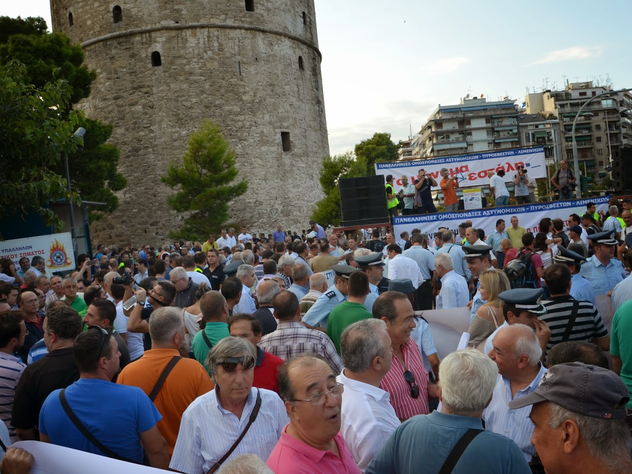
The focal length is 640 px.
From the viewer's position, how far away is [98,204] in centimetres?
2045

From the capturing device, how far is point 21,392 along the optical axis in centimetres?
375

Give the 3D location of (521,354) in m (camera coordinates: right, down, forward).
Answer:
(1.03, 0.59, 3.16)

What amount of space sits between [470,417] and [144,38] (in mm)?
28017

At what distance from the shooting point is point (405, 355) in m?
3.90

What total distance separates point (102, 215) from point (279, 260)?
16.2 metres

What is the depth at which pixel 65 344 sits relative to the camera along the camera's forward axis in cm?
406

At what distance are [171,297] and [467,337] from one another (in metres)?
2.51

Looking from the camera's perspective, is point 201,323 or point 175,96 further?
point 175,96

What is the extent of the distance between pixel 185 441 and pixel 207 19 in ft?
88.7

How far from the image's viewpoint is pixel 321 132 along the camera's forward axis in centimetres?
3235

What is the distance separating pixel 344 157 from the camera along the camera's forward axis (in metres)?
35.2

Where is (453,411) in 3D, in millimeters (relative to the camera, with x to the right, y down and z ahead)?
(538, 683, 2486)

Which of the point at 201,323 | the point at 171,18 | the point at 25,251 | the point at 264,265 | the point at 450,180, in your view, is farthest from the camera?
the point at 171,18

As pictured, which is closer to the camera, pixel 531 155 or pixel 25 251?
pixel 25 251

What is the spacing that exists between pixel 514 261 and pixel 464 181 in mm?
9175

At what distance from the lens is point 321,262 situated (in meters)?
8.65

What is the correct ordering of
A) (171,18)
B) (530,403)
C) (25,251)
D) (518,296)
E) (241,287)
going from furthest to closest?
(171,18) → (25,251) → (241,287) → (518,296) → (530,403)

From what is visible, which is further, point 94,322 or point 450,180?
point 450,180

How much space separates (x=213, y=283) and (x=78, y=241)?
34.2ft

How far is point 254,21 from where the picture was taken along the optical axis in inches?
1117

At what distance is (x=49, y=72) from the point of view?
19459 mm

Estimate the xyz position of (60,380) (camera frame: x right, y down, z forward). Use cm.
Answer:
(-151, 84, 379)
